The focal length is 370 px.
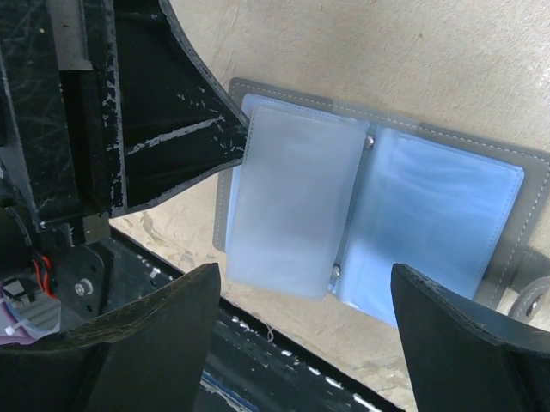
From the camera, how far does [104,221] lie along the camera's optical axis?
11.0cm

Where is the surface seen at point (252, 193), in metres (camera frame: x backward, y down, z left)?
(-0.205, -0.007, 0.012)

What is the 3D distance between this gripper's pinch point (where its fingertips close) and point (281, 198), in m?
0.061

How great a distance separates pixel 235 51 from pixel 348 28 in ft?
0.207

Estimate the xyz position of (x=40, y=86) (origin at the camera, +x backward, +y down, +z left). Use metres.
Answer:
(-0.087, -0.026, 0.051)

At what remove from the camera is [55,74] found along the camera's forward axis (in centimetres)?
8.8

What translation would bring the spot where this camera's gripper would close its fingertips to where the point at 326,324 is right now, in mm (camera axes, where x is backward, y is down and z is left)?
(-72, 42, -19)

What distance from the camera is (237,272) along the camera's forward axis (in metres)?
0.223

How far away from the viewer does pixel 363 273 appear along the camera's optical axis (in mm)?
184

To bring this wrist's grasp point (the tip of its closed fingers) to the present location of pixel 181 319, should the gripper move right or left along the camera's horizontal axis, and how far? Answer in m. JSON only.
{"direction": "left", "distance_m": 0.037}

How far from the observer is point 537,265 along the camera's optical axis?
15.5 cm

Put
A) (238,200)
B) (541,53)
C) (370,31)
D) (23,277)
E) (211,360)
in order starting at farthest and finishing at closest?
(23,277) → (211,360) → (238,200) → (370,31) → (541,53)

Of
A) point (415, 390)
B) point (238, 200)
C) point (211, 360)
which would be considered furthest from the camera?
point (211, 360)

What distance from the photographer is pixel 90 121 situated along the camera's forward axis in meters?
0.106

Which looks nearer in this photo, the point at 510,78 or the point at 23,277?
the point at 510,78

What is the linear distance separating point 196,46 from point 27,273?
247 millimetres

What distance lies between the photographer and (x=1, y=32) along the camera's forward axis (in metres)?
0.079

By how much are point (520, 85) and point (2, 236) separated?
350 mm

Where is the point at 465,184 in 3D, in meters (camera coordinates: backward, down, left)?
(-0.148, -0.009, -0.079)

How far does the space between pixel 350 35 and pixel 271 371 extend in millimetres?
206

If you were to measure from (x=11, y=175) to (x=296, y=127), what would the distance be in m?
0.116

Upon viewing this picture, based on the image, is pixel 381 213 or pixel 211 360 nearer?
pixel 381 213

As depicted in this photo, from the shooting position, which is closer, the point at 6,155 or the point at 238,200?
the point at 6,155

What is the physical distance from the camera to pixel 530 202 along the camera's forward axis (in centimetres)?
15.1

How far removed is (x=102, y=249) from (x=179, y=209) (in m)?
0.085

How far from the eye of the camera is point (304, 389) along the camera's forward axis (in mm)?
237

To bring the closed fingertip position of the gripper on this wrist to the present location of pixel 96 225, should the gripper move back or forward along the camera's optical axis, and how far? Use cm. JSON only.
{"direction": "back", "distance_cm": 3.9}
